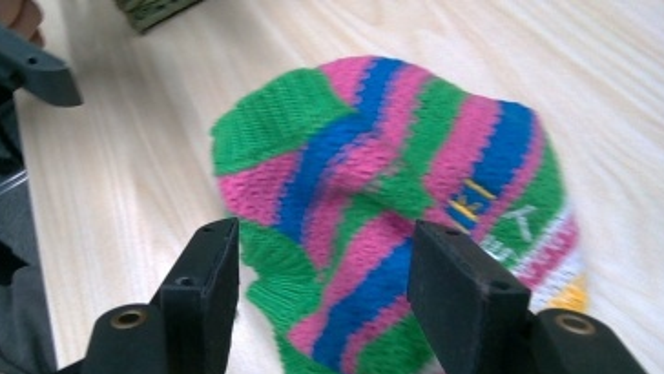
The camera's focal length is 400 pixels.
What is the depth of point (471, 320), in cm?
7.2
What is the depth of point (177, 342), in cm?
7.0
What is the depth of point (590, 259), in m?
0.151
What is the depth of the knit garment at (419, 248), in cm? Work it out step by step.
Actual size ~ 12.5 cm
Edge pixels: (249, 291), (570, 211)
Size in the image = sqrt((570 - 249)**2 + (291 - 211)**2) = 331 px
Depth = focal length * actual size / size in the image = 400 * 12.5 / 331 = 15.1 cm
